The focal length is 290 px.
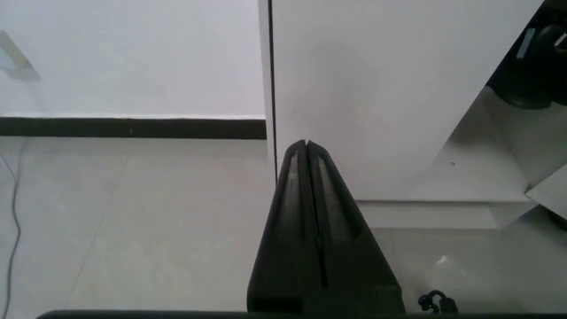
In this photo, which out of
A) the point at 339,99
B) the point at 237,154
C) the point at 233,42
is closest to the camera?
the point at 339,99

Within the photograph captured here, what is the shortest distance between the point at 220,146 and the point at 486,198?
1.789 feet

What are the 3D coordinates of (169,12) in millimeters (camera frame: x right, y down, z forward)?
(-190, -256, 486)

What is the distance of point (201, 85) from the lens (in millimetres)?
598

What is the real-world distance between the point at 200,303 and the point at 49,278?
299 millimetres

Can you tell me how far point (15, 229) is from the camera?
0.599 m

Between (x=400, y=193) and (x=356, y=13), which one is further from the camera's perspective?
(x=400, y=193)

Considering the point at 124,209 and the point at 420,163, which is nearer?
the point at 420,163

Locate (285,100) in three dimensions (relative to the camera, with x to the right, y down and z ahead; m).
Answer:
(0.004, -0.070, 0.320)

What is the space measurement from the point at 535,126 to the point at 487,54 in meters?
0.303

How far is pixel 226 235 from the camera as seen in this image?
1.924 feet

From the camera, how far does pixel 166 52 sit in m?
0.542

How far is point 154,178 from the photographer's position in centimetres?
65.4

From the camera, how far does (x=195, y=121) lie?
2.177 ft

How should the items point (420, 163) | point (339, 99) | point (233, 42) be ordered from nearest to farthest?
1. point (339, 99)
2. point (420, 163)
3. point (233, 42)

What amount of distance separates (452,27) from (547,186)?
37.0 cm

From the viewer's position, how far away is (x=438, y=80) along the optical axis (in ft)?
0.974

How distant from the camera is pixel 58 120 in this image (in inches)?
26.36

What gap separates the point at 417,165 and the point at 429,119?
0.095 meters

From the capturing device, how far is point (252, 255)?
563 millimetres

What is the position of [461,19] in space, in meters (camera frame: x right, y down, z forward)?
(0.155, -0.125, 0.247)

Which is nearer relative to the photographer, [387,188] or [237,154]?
[387,188]

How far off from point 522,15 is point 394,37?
0.104 meters
